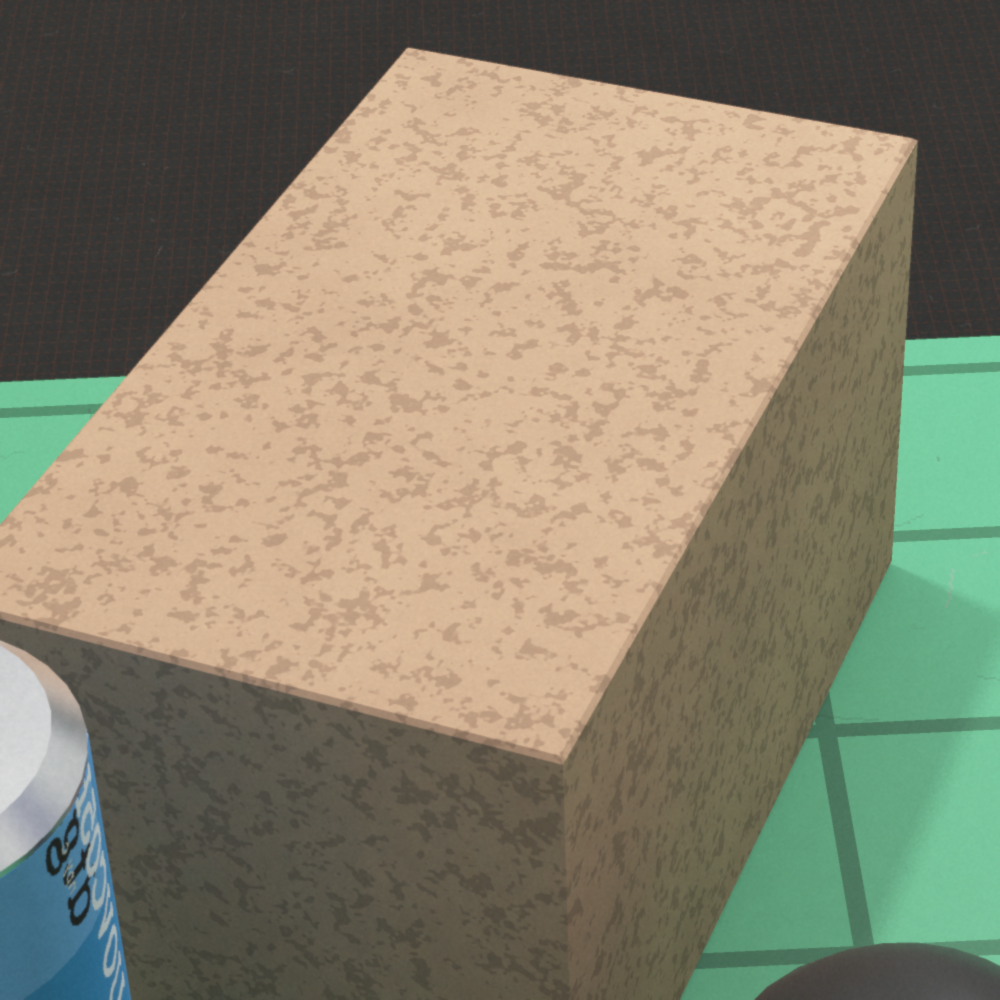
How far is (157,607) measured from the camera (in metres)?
0.442

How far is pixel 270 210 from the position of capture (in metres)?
0.527

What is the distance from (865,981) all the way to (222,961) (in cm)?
10.6

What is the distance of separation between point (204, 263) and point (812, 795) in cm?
140.7

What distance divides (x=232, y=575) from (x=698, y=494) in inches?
2.86

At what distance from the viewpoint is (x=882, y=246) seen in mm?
531

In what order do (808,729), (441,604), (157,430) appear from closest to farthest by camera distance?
(441,604), (157,430), (808,729)

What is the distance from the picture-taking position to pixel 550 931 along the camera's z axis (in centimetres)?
43.6

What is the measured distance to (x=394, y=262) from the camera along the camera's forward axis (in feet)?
1.681

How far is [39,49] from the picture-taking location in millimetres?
2143

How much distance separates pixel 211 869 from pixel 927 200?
154.5cm

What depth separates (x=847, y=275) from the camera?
0.510 m

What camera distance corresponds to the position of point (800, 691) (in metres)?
0.547

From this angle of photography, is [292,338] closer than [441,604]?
No

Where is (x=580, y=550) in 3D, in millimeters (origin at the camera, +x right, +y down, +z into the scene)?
(12, 8, 449)

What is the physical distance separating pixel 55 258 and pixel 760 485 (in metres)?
1.489

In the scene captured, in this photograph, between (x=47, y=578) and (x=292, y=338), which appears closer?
(x=47, y=578)

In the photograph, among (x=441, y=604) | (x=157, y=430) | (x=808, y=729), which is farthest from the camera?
(x=808, y=729)

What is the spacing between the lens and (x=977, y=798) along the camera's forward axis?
54.7cm

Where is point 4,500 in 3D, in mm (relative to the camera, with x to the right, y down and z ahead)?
(-104, 0, 626)

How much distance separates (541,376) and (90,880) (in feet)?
0.459

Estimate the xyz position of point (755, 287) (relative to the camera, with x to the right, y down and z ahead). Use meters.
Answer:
(0.043, -0.036, 0.503)
